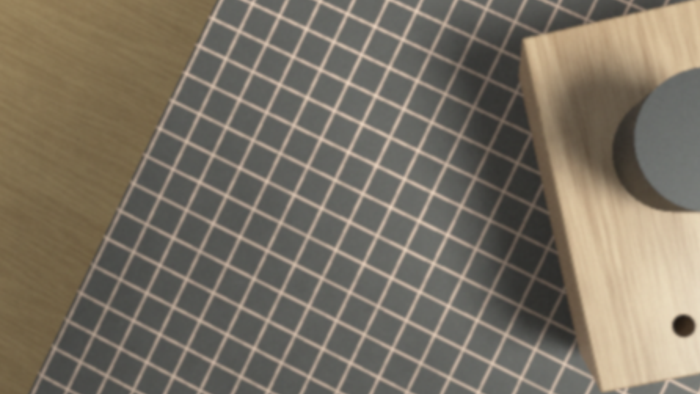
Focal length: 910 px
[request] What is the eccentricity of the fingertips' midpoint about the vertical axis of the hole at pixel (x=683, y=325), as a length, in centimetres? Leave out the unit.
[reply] 9
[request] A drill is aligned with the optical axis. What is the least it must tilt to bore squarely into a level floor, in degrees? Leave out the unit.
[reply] 10
